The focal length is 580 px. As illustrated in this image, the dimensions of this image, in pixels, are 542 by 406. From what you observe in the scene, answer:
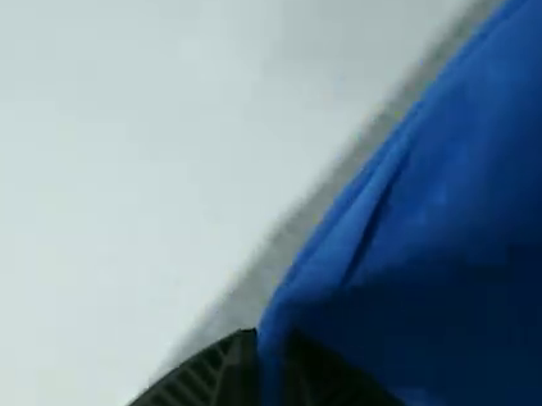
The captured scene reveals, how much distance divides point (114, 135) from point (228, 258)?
0.144m

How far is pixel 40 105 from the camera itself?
46.3 centimetres

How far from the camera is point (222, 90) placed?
0.398 m

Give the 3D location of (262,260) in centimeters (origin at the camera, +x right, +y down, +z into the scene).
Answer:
(-0.5, 3.5, 34.6)

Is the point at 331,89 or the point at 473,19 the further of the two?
the point at 331,89

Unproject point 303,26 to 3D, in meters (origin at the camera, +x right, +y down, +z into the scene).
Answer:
(0.020, -0.108, 0.363)

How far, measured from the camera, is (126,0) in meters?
0.434

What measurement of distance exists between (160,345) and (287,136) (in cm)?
16.2

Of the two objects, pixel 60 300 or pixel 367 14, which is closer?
pixel 367 14

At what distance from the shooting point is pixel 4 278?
459 mm

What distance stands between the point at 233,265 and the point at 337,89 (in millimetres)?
124

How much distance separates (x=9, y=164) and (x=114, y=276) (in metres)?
0.134

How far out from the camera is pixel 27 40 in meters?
0.466

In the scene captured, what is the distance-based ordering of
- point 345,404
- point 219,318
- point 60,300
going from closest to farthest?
point 345,404, point 219,318, point 60,300

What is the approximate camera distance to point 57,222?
0.449 meters

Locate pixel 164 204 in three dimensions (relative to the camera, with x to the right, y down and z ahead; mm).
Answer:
(-74, 1, 407)

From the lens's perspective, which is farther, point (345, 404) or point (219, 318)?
point (219, 318)

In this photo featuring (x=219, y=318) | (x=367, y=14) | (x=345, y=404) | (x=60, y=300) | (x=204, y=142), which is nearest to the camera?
(x=345, y=404)

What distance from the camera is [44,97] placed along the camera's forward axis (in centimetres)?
46.2

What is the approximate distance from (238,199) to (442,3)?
16.1 centimetres

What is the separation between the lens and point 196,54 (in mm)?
413

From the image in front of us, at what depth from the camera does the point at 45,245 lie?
17.71 inches

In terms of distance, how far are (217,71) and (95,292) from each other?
0.180 m
